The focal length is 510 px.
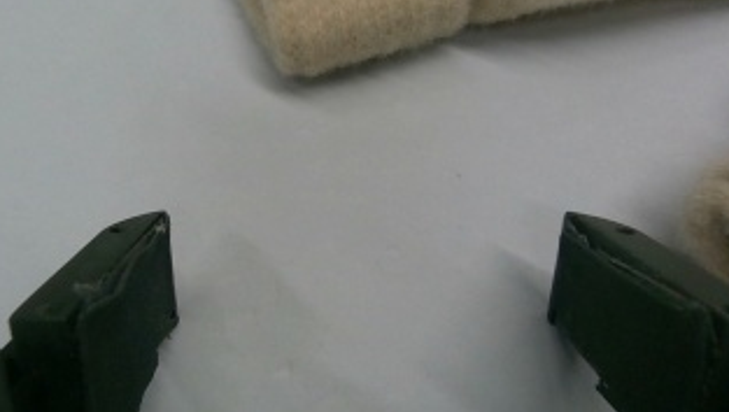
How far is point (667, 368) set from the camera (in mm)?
68

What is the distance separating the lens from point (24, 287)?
0.331ft

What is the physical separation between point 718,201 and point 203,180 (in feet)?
0.35

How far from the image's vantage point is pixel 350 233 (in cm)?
11.4

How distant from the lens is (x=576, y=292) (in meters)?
0.09

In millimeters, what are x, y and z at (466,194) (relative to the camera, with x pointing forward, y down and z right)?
(121, -3, 24)

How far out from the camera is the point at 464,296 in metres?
0.11

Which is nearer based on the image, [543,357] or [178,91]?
[543,357]

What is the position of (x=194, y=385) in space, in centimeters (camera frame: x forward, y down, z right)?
(9.5, 3.5, -3.3)

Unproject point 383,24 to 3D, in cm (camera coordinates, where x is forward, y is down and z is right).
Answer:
(12.6, -4.5, 0.4)

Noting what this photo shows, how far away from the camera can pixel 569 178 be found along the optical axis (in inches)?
4.95

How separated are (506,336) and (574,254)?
27 mm

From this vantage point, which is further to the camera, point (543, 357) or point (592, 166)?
point (592, 166)

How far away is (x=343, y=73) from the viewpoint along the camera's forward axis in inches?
5.36

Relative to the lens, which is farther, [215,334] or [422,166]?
[422,166]

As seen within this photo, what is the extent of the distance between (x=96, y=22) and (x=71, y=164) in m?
0.05

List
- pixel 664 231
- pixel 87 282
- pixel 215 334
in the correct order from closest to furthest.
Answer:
pixel 87 282
pixel 215 334
pixel 664 231

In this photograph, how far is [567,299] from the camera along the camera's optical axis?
0.09m

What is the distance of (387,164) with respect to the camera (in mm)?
123

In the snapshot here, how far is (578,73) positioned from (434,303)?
7.9 centimetres

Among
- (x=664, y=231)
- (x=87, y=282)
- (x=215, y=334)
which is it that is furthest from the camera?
(x=664, y=231)

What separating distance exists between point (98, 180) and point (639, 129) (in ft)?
0.44

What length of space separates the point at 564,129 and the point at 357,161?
54 millimetres
